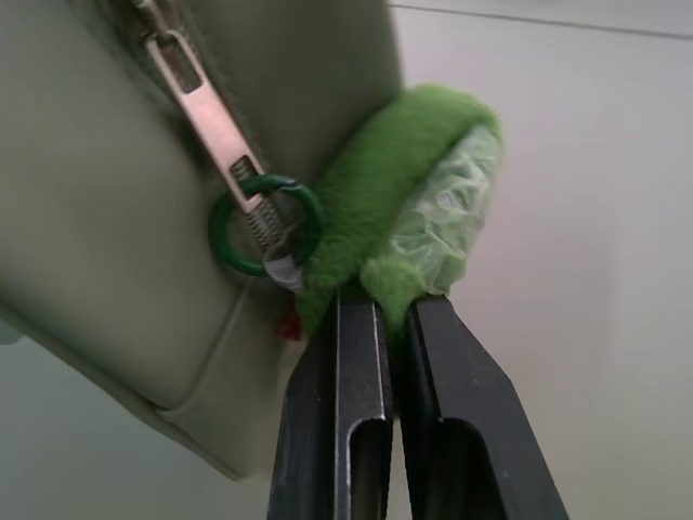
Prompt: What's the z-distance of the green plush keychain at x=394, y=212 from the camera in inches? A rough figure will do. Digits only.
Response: 3

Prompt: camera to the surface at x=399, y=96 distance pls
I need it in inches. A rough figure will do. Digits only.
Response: 4

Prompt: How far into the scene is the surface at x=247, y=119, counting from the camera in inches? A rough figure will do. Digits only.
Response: 3

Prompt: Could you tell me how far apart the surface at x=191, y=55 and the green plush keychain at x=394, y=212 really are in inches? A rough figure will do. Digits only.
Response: 2

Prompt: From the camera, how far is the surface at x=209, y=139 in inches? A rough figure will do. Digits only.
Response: 3

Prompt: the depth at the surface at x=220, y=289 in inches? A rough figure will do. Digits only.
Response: 3

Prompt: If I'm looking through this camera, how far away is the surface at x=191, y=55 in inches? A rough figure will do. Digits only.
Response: 3

